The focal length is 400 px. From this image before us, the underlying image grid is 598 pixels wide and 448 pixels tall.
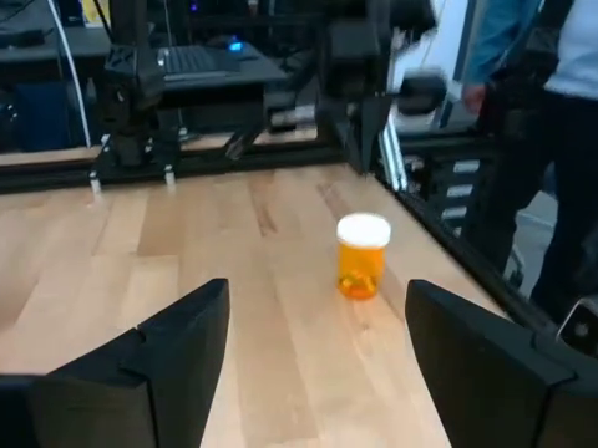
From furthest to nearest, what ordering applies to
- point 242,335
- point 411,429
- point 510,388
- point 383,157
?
point 383,157 → point 242,335 → point 411,429 → point 510,388

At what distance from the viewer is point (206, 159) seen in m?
0.608

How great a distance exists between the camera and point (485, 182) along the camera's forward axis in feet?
2.337

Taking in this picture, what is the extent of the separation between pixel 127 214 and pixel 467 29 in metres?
1.704

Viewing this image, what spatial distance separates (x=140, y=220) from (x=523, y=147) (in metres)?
0.627

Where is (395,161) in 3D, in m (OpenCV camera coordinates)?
(0.136, -0.089, 0.587)

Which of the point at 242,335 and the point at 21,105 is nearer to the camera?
the point at 242,335

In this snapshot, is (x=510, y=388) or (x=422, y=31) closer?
(x=510, y=388)

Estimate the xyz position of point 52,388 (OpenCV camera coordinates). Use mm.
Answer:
(-23, 16, 36)

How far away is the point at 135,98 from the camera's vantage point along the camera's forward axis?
0.526 metres

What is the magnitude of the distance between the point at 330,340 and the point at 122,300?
0.193 metres

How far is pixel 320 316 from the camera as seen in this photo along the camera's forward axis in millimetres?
352

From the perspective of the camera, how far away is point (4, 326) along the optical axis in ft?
1.077

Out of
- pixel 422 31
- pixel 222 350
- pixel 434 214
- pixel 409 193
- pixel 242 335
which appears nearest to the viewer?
pixel 222 350

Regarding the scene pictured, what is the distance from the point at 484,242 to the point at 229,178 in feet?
1.621

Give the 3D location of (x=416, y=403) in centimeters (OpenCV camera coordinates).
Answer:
(8.0, 12.4, 28.2)

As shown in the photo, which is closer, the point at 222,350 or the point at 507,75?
the point at 222,350

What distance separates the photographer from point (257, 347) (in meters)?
0.320

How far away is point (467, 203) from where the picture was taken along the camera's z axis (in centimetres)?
72.8

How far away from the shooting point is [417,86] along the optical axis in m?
0.422

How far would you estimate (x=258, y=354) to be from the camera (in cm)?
31.4

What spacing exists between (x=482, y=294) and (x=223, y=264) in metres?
0.252

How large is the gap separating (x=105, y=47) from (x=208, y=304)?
3.032 ft
